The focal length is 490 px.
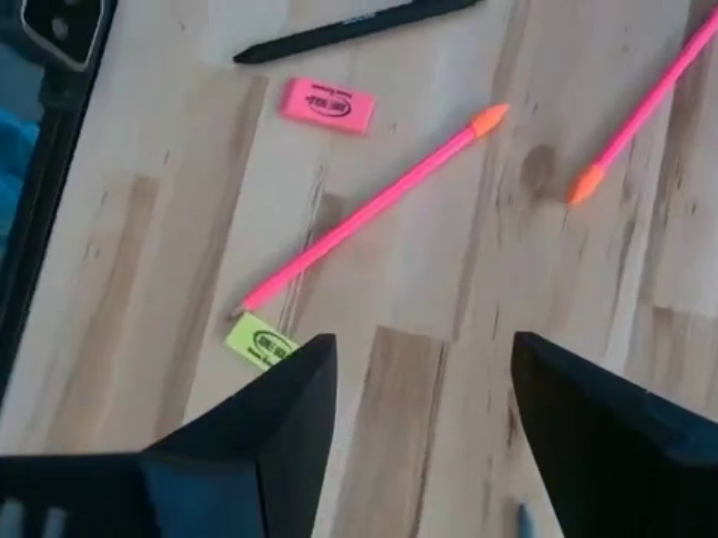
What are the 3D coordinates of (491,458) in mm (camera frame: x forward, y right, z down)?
(245, 68, 97)

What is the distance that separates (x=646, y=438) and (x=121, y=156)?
0.28 metres

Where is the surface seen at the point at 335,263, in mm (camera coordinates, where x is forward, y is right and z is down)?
(258, -12, -3)

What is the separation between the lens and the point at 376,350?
0.25 meters

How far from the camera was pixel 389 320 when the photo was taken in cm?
25.4

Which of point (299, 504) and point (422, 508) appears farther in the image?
point (422, 508)

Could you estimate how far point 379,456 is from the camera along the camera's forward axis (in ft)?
0.81

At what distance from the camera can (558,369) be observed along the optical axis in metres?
0.08

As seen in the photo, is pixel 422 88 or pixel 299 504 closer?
pixel 299 504

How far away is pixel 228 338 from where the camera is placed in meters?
0.26

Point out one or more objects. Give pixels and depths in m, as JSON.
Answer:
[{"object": "pink rectangular eraser", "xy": [328, 102], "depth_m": 0.261}, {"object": "small yellow-green block eraser", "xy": [259, 342], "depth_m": 0.253}, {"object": "black pen", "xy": [352, 27], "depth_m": 0.266}]

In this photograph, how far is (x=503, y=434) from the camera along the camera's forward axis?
246mm

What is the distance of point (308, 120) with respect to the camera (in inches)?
10.33

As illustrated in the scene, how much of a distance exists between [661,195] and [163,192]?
0.881ft

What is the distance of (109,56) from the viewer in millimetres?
273

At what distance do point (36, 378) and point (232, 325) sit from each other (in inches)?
4.17

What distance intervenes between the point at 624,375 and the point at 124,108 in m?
0.30

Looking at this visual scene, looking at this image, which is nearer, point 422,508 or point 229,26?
point 422,508
